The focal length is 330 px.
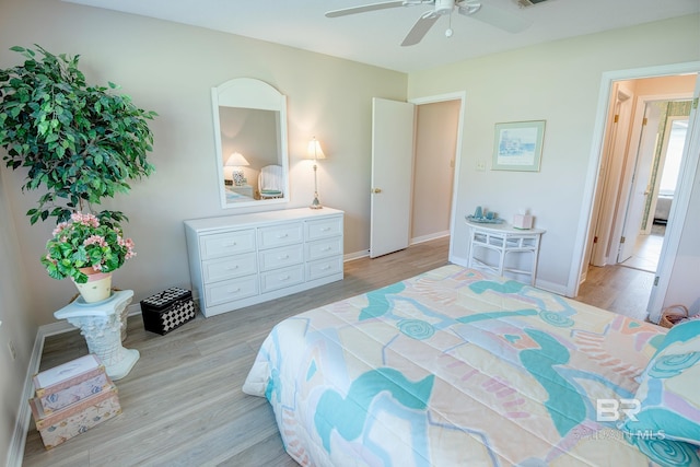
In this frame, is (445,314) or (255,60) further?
(255,60)

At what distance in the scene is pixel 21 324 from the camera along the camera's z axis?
2105 millimetres

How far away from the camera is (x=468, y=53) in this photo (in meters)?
3.53

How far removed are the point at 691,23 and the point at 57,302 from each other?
528 cm

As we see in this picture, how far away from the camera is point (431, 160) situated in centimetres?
517

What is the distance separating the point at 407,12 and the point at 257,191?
2103 mm

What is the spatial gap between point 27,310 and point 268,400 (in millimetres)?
1922

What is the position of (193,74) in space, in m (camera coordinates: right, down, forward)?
(-1.37, -1.39, 2.88)

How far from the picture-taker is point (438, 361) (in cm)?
134

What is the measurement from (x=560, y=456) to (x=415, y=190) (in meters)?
4.36

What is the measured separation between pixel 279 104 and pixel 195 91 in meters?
0.81

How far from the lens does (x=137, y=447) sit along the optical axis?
5.39 ft

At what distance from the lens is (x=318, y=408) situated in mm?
1307

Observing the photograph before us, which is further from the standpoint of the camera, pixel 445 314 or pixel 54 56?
pixel 54 56

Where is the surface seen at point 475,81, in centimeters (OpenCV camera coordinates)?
(143, -173, 375)

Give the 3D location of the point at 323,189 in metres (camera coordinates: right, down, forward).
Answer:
(-0.32, -0.53, 3.97)

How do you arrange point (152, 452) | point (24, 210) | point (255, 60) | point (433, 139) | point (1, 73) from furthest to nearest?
point (433, 139) → point (255, 60) → point (24, 210) → point (1, 73) → point (152, 452)

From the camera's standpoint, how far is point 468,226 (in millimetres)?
4055

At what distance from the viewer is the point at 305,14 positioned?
2.57 meters

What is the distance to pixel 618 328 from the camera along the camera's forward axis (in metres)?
1.58

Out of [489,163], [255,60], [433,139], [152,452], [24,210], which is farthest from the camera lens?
[433,139]

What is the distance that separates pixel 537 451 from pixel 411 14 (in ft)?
9.24

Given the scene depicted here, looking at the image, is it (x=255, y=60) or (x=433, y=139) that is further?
(x=433, y=139)
